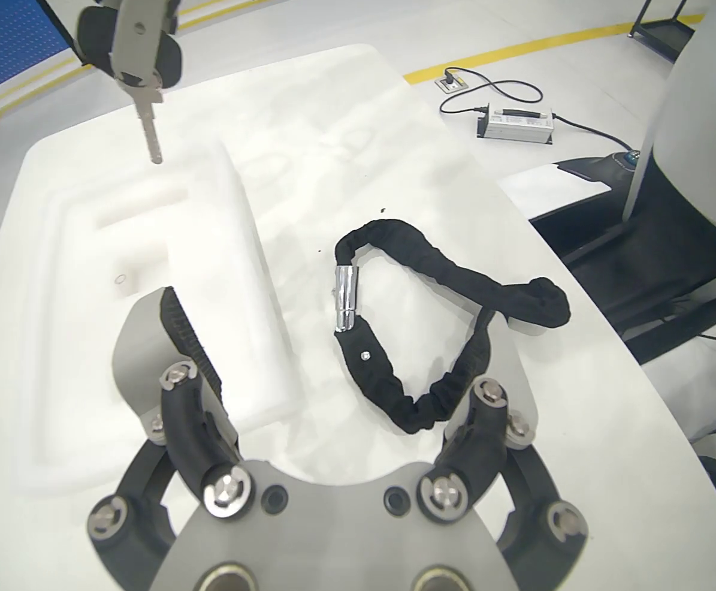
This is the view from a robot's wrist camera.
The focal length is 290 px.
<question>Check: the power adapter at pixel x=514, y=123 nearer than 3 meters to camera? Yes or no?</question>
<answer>yes</answer>
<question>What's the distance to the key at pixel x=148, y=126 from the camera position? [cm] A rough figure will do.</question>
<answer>17 centimeters</answer>
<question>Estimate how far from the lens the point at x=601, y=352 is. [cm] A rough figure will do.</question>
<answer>23 centimeters</answer>
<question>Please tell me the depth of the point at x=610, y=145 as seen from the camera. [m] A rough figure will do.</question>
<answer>1.14 meters</answer>
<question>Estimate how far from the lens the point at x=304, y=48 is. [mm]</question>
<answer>1613 millimeters</answer>
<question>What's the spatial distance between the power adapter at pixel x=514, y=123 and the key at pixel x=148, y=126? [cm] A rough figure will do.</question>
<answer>134 centimeters</answer>
